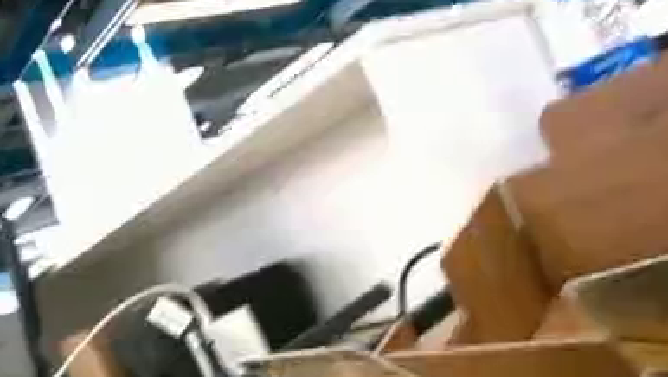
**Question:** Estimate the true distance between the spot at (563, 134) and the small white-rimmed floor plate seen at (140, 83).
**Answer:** can't see any small white-rimmed floor plate

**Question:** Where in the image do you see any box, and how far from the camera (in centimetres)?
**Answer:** (639, 204), 25.3 cm

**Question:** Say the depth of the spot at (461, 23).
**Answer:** 60.1 cm

